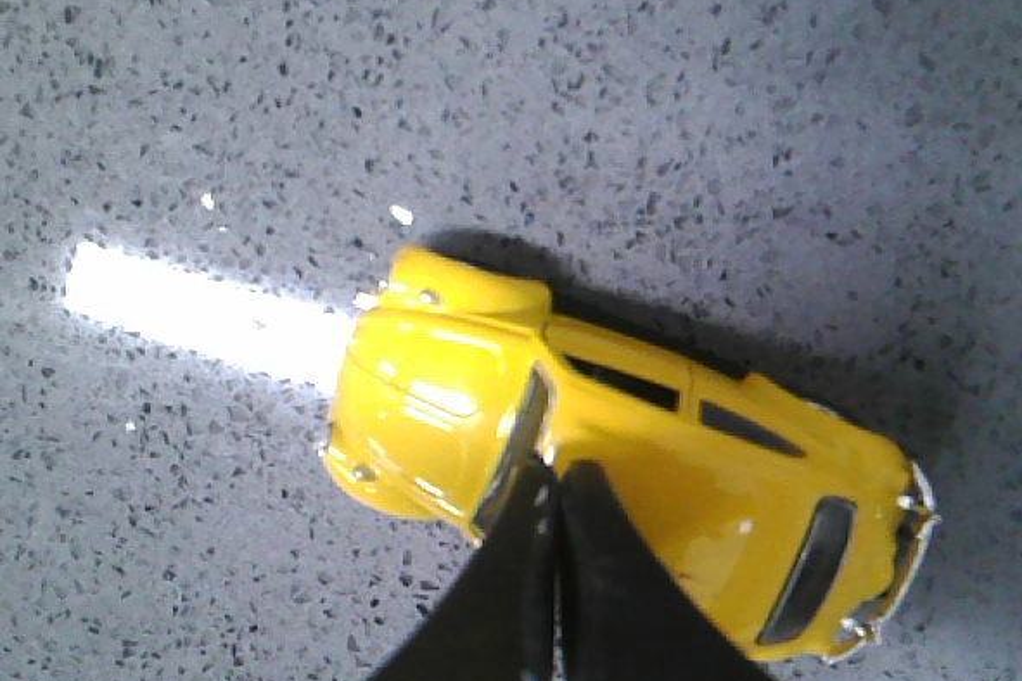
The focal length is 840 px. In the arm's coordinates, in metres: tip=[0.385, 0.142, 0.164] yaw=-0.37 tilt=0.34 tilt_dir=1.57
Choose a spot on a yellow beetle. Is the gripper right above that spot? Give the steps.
Yellow beetle: at (789, 515)
Spot straight below the gripper: (593, 448)
Offset right in the image ~ 0.032 m
Offset up in the image ~ -0.003 m
Image right, in the arm's axes = (cos(yaw), sin(yaw)) = (cos(-0.37), sin(-0.37)) = (0.932, -0.362)
Image up, in the arm's axes = (-sin(yaw), cos(yaw)) = (0.362, 0.932)
Move = offset right * image right + offset up * image up = 0.032 * (0.932, -0.362) + (-0.003) * (0.362, 0.932) = (0.029, -0.014) m
Goal = tip + move = (0.385, 0.142) + (0.029, -0.014) = (0.414, 0.128) m
Length of the move = sqrt(0.029**2 + (-0.014)**2) = 0.032 m
Lined up (within 0.02 m)? 0.032 >= 0.02, so no
